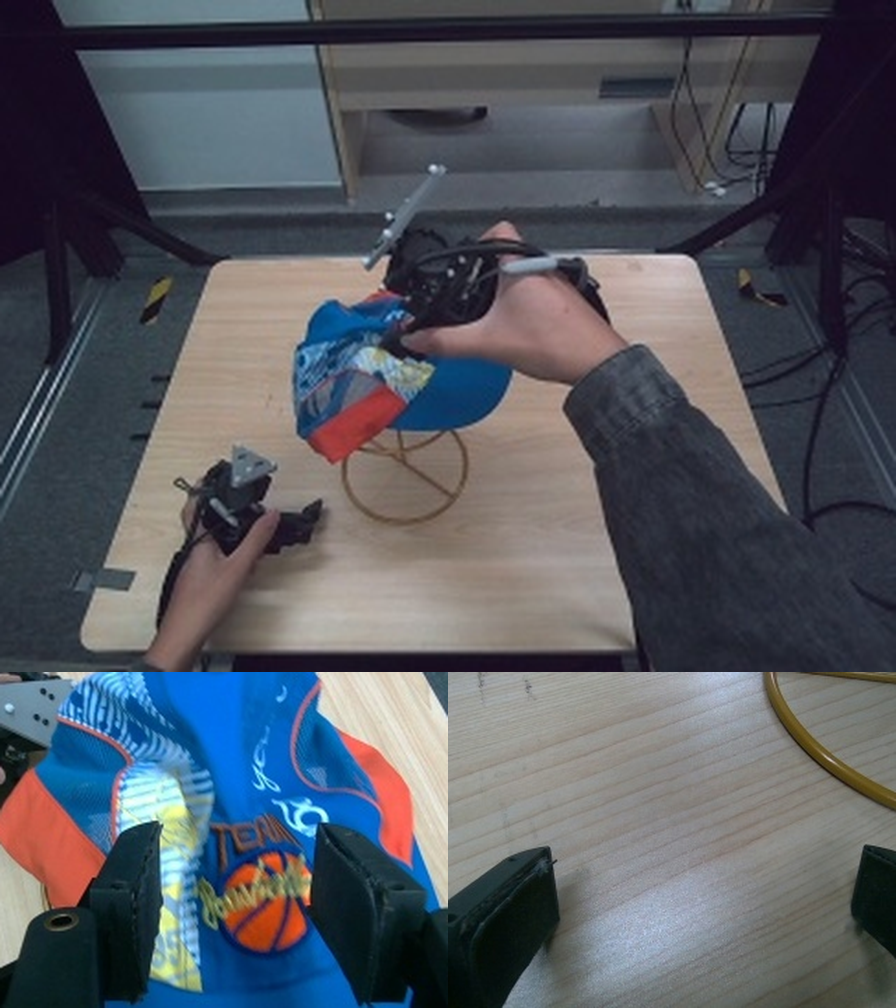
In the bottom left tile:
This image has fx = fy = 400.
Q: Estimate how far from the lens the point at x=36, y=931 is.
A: About 6.4 cm.
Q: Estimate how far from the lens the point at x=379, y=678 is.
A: About 48.8 cm.
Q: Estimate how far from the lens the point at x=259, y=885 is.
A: About 11.8 cm.
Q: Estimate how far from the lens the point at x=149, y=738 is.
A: About 14.9 cm.
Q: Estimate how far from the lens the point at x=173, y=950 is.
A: About 13.0 cm.
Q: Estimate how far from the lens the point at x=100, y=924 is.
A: About 7.1 cm.
